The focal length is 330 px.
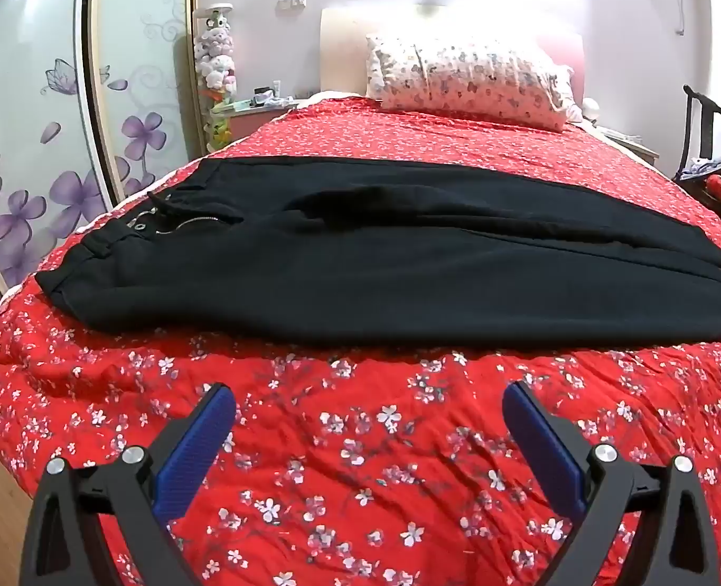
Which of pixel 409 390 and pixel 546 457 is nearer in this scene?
pixel 546 457

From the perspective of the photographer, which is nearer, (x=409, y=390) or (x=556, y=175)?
(x=409, y=390)

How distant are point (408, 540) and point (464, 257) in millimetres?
221

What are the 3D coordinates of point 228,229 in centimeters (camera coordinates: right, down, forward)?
(-13.2, -6.3, 30.3)

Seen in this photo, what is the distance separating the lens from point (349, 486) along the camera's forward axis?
12.3cm

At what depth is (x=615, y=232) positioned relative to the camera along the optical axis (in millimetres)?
305

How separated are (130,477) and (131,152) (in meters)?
1.871

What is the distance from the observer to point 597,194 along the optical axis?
0.414m

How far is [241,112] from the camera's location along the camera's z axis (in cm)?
145.9

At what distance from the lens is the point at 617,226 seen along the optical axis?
12.66 inches

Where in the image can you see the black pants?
(398, 262)

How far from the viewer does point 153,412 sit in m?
0.147

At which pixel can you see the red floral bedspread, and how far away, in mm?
(349,457), 132 mm

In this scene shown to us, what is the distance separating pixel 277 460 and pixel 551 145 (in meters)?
0.981

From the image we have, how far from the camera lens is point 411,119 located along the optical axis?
0.918 metres

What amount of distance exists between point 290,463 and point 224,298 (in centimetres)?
10.0

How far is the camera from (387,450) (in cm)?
13.2

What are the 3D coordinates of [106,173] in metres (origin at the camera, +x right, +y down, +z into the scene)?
(-1.255, -0.587, 1.154)

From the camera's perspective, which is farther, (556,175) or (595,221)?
(556,175)
